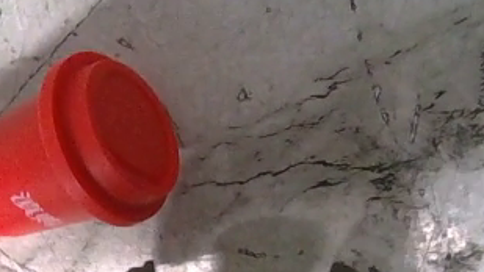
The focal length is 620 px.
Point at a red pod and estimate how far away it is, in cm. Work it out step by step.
Position in the image: (85, 150)
Endpoints: (18, 107), (119, 224)
Apparent span = √((119 - 18)² + (224 - 107)²) = 155 px
Real span ≈ 3.1 cm
Depth = focal length × real span / apparent span = 620 × 3.1 / 155 = 12.4 cm
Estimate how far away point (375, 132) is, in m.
0.14
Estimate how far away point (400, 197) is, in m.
0.14
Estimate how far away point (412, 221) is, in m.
0.15
